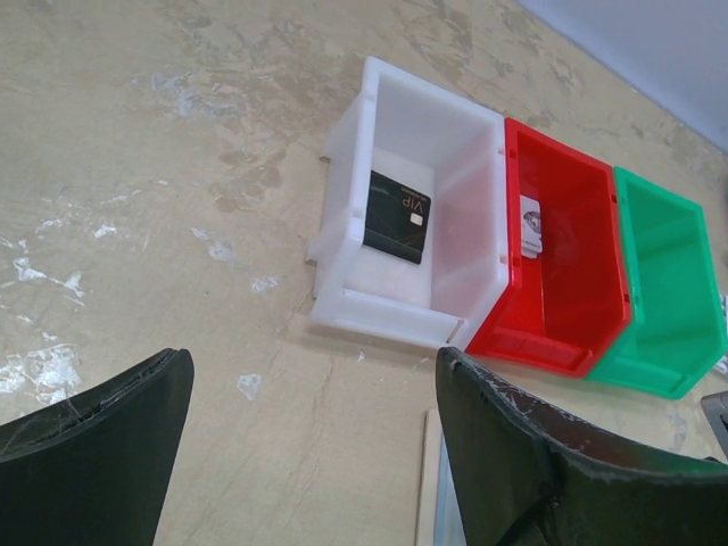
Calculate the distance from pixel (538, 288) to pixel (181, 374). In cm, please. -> 38.2cm
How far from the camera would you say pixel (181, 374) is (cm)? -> 13.4cm
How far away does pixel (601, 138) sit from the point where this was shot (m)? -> 0.582m
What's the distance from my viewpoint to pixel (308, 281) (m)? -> 0.351m
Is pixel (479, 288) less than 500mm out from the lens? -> yes
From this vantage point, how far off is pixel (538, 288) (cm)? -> 45.3cm
